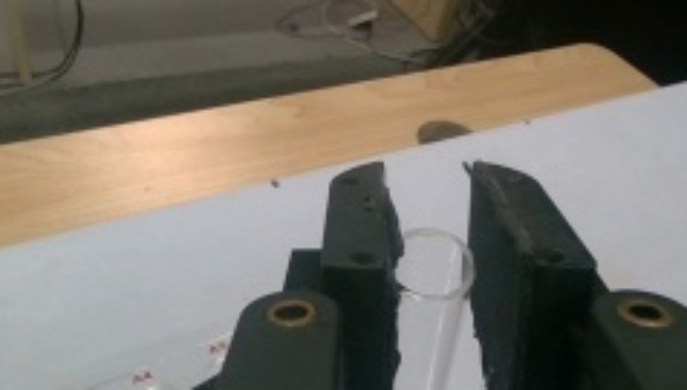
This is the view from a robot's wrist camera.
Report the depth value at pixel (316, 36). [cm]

189.4 cm

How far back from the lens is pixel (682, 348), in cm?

6.4 cm

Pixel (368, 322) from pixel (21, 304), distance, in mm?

248 mm

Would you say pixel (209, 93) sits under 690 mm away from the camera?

no

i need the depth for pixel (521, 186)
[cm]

9.8 cm

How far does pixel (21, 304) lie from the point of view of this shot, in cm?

28.0 cm

